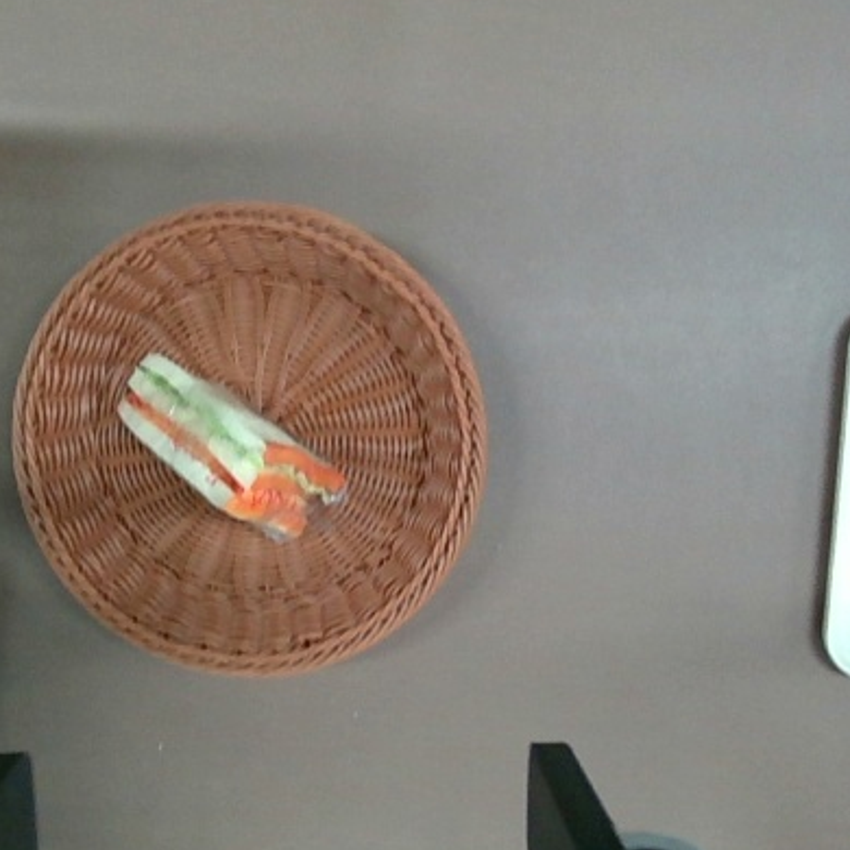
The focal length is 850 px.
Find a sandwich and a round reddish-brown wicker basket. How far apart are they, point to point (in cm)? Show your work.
Sandwich: at (229, 450), depth ≈ 46.1 cm
Round reddish-brown wicker basket: at (402, 550), depth ≈ 55.6 cm
Difference across the image ≈ 11.3 cm
Depth difference = 55.6 − 46.1 = 9.5 cm
Straight-line distance = √(difference across the image² + depth difference²) = √(11.3² + 9.5²) = 14.8 cm
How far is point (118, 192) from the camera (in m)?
0.554
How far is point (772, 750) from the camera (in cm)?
60.6
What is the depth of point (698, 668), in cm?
59.8
